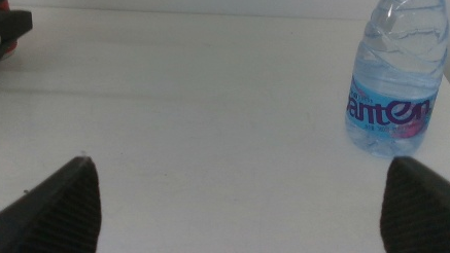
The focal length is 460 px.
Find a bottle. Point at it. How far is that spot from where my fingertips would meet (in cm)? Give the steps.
Where the fingertips would meet: pixel (239, 195), depth ≈ 11.9 cm
Bottle: pixel (401, 51), depth ≈ 34.5 cm
Forward = object depth - fingertip depth = 34.5 - 11.9 = 22.6 cm
Right of the fingertips ≈ 13.3 cm
Down from the fingertips ≈ -4.6 cm
Total distance = sqrt(forward^2 + right^2 + down^2) = sqrt(22.6^2 + 13.3^2 + (-4.6)^2) = 26.6 cm
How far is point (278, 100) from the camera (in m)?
0.453
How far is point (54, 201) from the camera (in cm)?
9.2
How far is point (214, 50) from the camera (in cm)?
54.4
